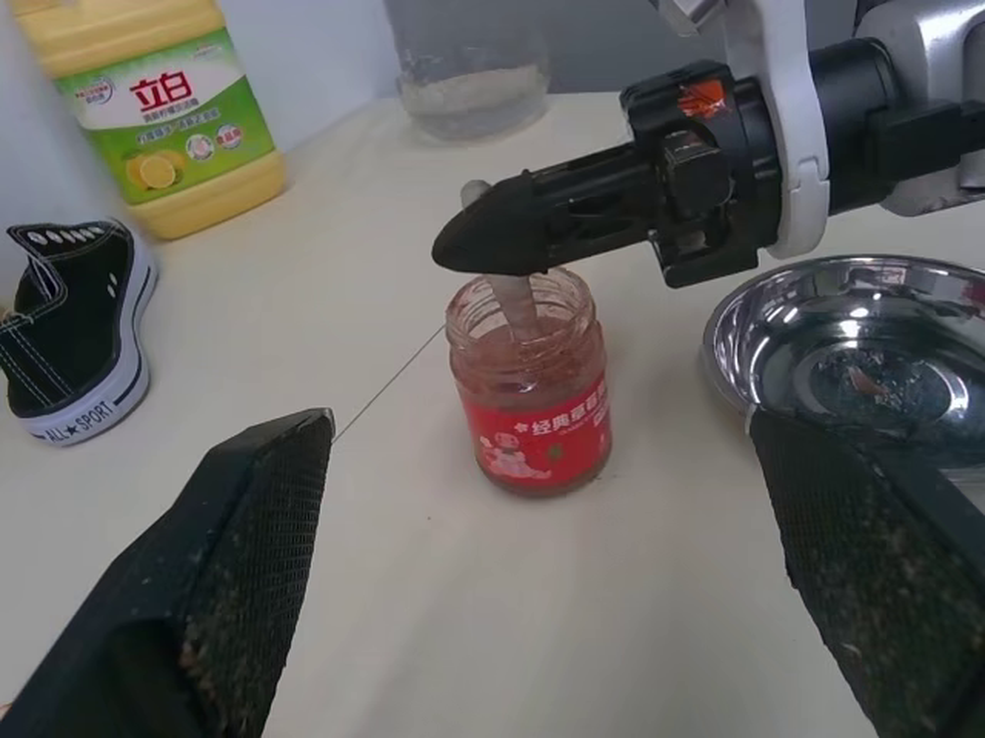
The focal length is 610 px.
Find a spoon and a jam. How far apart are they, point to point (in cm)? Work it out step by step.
Spoon: pixel (516, 308), depth ≈ 21.0 cm
Jam: pixel (531, 392), depth ≈ 20.6 cm
Offset in the image plane ≈ 3.0 cm
Depth offset = 21.0 - 20.6 = 0.4 cm
Total distance = sqrt(offset in the image plane^2 + depth offset^2) = sqrt(3.0^2 + 0.4^2) = 3.0 cm
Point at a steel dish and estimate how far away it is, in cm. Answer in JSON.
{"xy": [862, 329], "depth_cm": 26.4}
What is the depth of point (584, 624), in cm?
20.2
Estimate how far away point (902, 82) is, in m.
0.16
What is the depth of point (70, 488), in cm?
30.9
